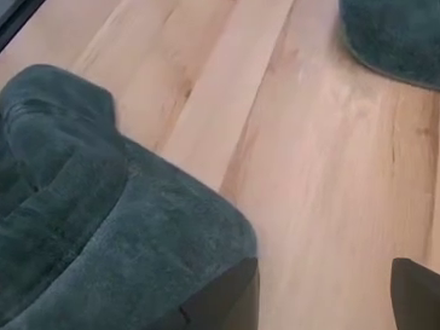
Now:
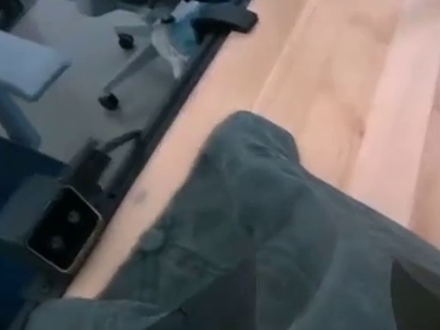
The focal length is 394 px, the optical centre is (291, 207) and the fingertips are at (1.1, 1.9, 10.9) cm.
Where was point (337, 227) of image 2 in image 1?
[123, 189]
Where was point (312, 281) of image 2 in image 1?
[74, 245]
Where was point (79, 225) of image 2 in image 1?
out of view
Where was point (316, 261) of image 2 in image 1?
[78, 224]
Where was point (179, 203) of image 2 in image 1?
out of view
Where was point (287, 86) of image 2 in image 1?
[118, 42]
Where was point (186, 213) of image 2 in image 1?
out of view
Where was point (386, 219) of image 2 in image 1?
[192, 180]
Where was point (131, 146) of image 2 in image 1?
out of view
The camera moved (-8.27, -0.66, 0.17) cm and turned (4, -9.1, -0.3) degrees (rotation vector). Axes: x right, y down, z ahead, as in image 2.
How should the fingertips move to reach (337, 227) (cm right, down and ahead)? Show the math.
Same point in image 1: (123, 189)
Lens distortion: small
Without the rotation = (123, 189) rotated by (-4, 9.1, 0.3) degrees = (193, 216)
Parallax in x = 193 - 337 = -144 px
Pixels from centre = 193 - 291 = -98 px
Depth = (focal length * move right - pixels from centre * move ahead) / parallax = (394 * (-8.27) - (-98) * 0.17) / (-144) = (-3258.38 - (-16.66)) / (-144) = -3241.72 / (-144) = 22.5 cm
Right of the camera = (x - centre x) * depth / focal length = (337 - 291) * 22.5 / 394 = 2.6 cm
Down from the camera = (y - centre y) * depth / focal length = (227 - 207) * 22.5 / 394 = 1.1 cm
From the fingertips = (right, down, depth) - fingertips = (2.6, 1.1, 22.5) - (1.1, 1.9, 10.9) = (1.5, -0.8, 11.6) cm
Between the fingers? no
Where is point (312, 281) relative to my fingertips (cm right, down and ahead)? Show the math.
Same point in image 1: (74, 245)
Lens distortion: small
Without the rotation = (74, 245) rotated by (-4, 9.1, 0.3) degrees = (148, 268)
Parallax in x = 148 - 312 = -164 px
Pixels from centre = 148 - 291 = -143 px
Depth = (focal length * move right - pixels from centre * move ahead) / parallax = (394 * (-8.27) - (-143) * 0.17) / (-164) = (-3258.38 - (-24.31)) / (-164) = -3234.07 / (-164) = 19.7 cm
Right of the camera = (x - centre x) * depth / focal length = (312 - 291) * 19.7 / 394 = 1.1 cm
Down from the camera = (y - centre y) * depth / focal length = (281 - 207) * 19.7 / 394 = 3.7 cm
From the fingertips = (right, down, depth) - fingertips = (1.1, 3.7, 19.7) - (1.1, 1.9, 10.9) = (0.0, 1.8, 8.8) cm
Between the fingers? no
